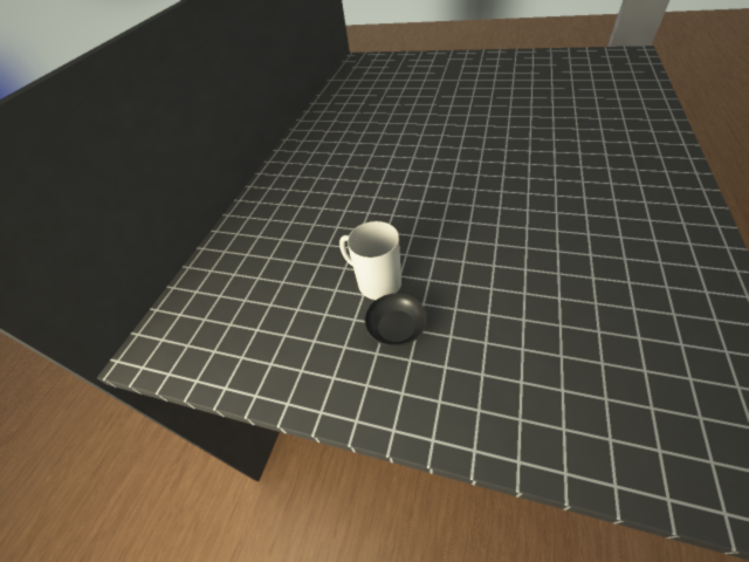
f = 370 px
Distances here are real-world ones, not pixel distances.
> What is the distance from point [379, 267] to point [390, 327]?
~11.2 cm
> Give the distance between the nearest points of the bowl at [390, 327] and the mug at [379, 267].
~1.2 cm
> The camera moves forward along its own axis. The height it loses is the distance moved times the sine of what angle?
~50 degrees
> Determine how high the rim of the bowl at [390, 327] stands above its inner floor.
~2.6 cm
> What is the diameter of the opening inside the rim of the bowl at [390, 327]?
~10.7 cm
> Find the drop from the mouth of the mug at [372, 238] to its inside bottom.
~11.7 cm
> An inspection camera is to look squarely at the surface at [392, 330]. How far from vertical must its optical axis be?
~0 degrees
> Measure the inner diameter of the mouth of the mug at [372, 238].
~8.8 cm
